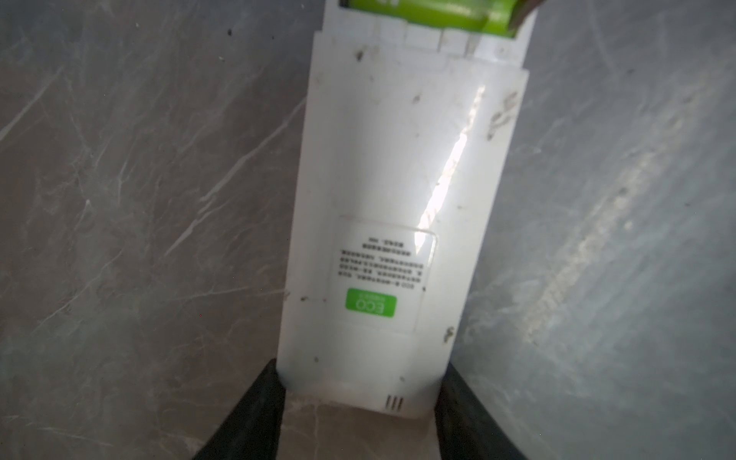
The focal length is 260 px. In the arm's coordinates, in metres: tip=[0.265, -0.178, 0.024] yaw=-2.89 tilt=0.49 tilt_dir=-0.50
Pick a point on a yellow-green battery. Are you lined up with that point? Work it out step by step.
Yellow-green battery: pixel (484, 16)
Going straight down, the gripper lands at: (356, 374)
Error right in the image: about 0.036 m
Error up in the image: about 0.102 m
Image right, in the arm's axes = (cos(yaw), sin(yaw)) = (cos(-2.89), sin(-2.89)) = (-0.969, -0.249)
Image up, in the arm's axes = (-sin(yaw), cos(yaw)) = (0.249, -0.969)
Move = error right * image right + error up * image up = 0.036 * (-0.969, -0.249) + 0.102 * (0.249, -0.969) = (-0.009, -0.108) m
Goal = tip + move = (0.265, -0.178) + (-0.009, -0.108) = (0.256, -0.286) m
Distance to move = sqrt((-0.009)^2 + (-0.108)^2) = 0.108 m
Lined up (within 0.02 m)? 0.108 >= 0.02, so no
